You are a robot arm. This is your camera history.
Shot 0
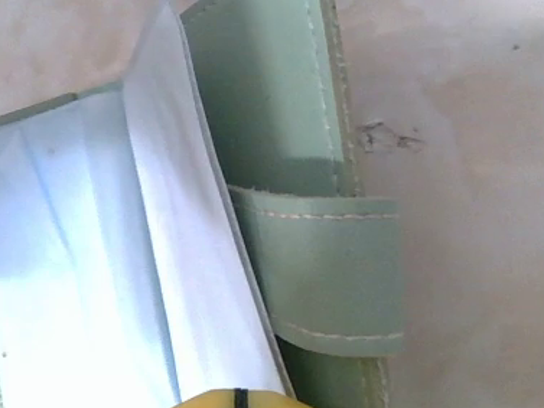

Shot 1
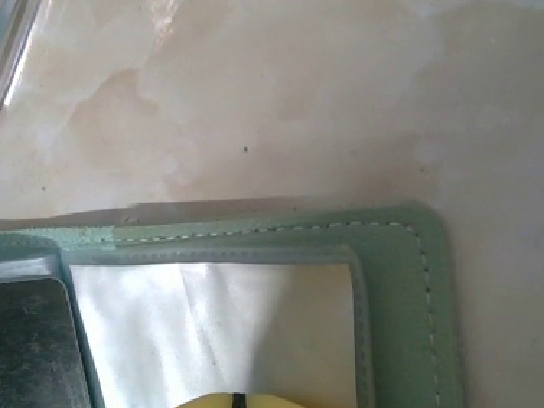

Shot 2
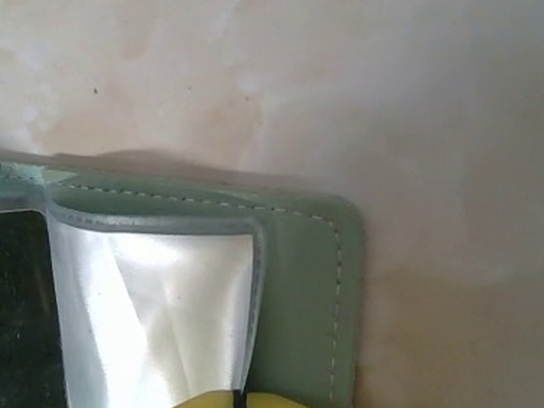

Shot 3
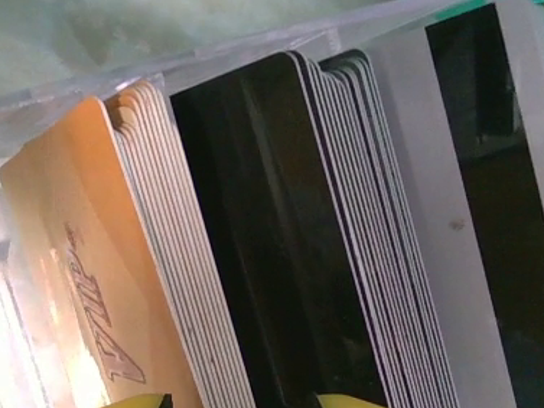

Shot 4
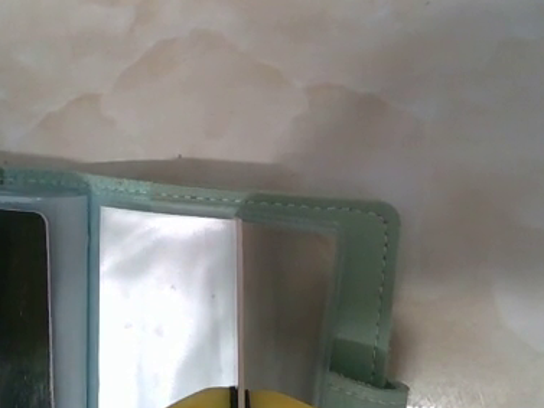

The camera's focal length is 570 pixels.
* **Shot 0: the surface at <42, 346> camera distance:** 6.5 in
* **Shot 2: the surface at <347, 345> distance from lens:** 3.5 in
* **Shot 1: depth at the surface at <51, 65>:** 4.3 in
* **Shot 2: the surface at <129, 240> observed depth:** 3.7 in
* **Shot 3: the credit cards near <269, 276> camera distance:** 3.9 in
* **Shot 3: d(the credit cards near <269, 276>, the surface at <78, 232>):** 1.4 in
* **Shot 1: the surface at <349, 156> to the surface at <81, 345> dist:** 2.7 in
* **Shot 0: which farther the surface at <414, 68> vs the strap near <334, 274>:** the surface at <414, 68>
